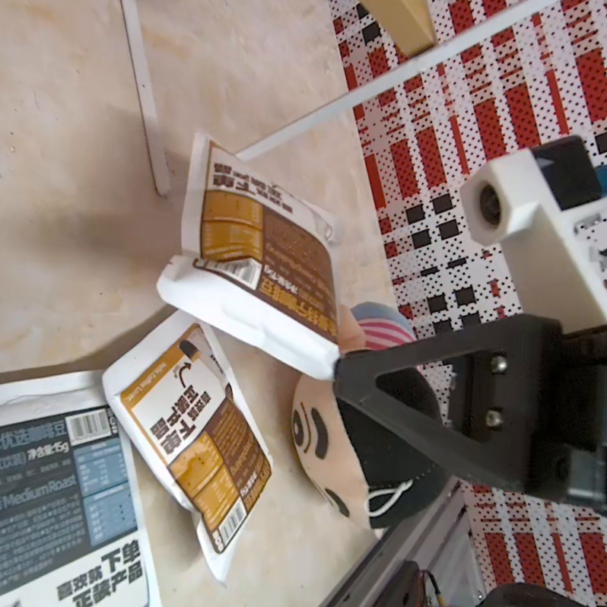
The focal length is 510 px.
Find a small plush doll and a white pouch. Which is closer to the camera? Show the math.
Small plush doll: at (370, 474), depth ≈ 31.4 cm
White pouch: at (173, 392), depth ≈ 26.0 cm
Compare the depths: 26.0 < 31.4
Closer: white pouch
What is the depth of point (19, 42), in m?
0.25
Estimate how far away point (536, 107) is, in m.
0.56
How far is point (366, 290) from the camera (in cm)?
53.2
